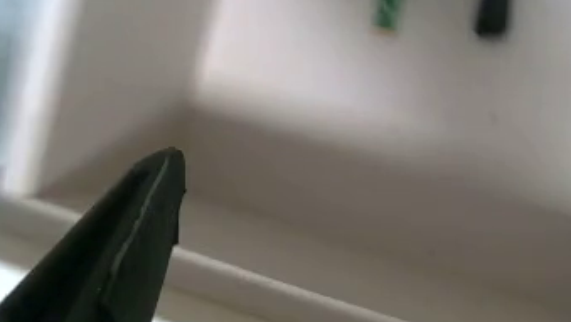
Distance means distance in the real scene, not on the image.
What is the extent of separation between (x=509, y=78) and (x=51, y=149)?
0.27 meters

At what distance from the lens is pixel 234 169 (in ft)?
1.28

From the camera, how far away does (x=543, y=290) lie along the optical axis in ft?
1.10

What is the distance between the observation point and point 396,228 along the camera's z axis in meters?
0.36

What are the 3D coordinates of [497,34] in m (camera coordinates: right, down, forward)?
(0.135, -0.081, 0.337)

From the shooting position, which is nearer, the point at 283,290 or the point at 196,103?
the point at 283,290

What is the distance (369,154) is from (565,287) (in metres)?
0.15

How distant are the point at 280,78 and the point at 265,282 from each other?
0.18 metres

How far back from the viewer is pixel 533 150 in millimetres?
338

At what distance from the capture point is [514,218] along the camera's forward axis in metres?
0.34

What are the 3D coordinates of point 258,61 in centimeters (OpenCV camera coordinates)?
(-1.7, -6.8, 38.6)

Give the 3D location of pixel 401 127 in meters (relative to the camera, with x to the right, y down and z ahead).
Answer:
(0.078, -0.022, 0.361)

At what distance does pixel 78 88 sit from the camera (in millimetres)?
283

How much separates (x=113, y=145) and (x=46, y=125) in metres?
0.06

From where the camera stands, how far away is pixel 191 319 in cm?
21.6

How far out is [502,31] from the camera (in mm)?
335

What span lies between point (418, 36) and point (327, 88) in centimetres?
7.0

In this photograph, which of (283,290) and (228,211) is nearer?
(283,290)

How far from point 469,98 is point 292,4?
136mm

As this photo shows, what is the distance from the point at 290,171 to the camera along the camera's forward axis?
0.38 meters

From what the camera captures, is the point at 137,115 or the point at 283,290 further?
the point at 137,115
